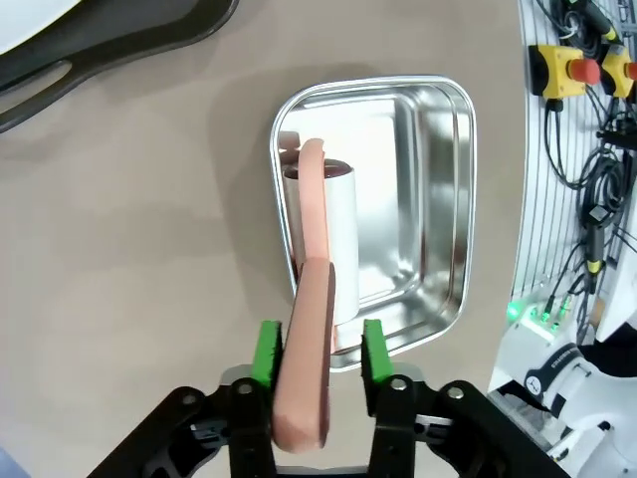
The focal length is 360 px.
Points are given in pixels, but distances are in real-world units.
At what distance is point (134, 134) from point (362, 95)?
0.15m

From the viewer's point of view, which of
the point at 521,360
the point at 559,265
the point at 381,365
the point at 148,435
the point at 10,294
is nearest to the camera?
the point at 148,435

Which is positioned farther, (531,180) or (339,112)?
(531,180)

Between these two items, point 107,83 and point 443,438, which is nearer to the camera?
point 443,438

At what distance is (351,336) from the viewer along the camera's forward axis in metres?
0.26

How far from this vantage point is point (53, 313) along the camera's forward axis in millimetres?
212

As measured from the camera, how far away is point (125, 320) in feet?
0.77

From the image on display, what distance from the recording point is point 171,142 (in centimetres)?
20.2

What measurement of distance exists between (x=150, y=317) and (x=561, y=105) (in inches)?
23.41

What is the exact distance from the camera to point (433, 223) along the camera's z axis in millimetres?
266

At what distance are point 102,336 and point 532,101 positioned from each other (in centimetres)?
61.1

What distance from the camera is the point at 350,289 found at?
0.23m

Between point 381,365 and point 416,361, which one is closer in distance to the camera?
point 381,365

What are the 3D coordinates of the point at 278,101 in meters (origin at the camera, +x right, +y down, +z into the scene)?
(-0.025, -0.089, 0.213)

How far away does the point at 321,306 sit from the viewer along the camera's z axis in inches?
5.99

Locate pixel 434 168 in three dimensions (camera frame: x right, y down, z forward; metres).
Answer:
(0.084, -0.054, 0.247)

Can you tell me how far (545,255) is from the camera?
0.59 meters

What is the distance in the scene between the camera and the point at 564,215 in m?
0.57

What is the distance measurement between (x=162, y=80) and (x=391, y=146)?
16.0 centimetres

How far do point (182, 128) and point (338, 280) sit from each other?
133mm

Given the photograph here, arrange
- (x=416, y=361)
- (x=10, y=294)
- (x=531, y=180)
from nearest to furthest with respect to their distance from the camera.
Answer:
(x=10, y=294) < (x=416, y=361) < (x=531, y=180)

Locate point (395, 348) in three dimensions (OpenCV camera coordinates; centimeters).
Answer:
(5.6, 7.5, 25.0)

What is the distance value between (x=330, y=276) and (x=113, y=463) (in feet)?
0.42
